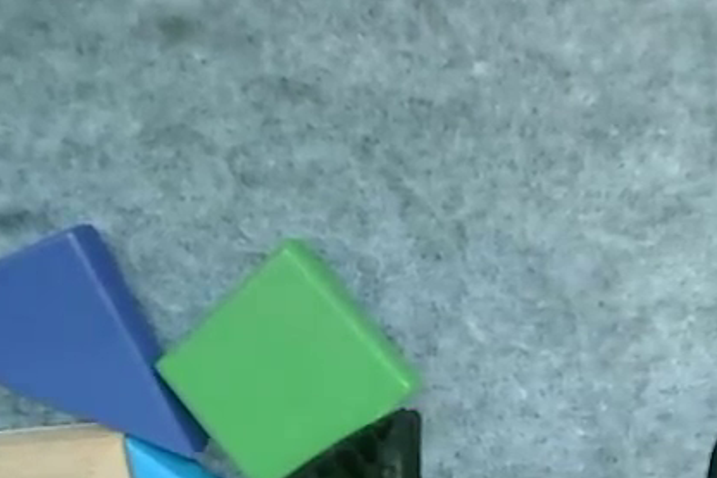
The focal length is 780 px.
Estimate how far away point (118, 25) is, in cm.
13.9
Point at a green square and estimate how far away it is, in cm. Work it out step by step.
Position in the image: (286, 364)
Opposite edges: (209, 433), (359, 311)
Span in pixels = sqrt((359 - 209)**2 + (433 - 311)**2) = 193 px
True span ~ 3.5 cm
Distance from the camera = focal length * true span / span in pixels = 780 * 3.5 / 193 = 14.1 cm
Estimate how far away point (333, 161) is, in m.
0.141
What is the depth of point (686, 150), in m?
0.136
